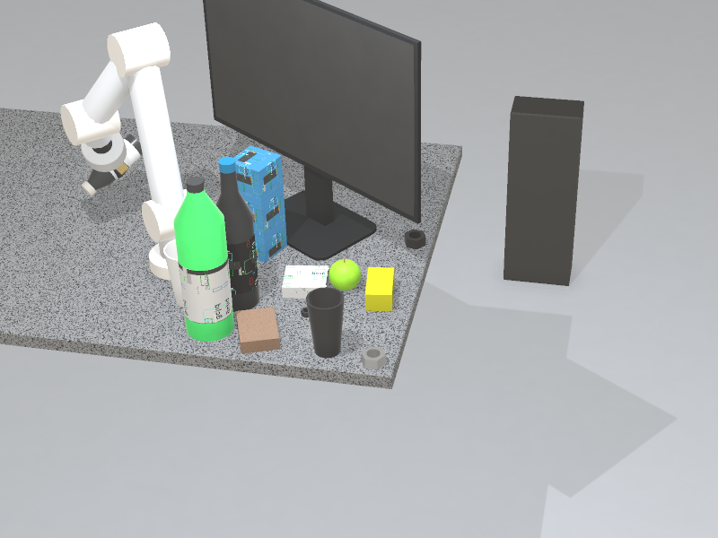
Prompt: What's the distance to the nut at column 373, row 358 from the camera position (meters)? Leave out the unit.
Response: 2.42

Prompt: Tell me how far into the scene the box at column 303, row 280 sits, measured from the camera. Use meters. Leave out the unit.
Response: 2.61

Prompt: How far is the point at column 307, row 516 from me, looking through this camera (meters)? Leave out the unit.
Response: 3.40

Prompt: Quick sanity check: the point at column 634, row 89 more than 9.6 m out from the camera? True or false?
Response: False

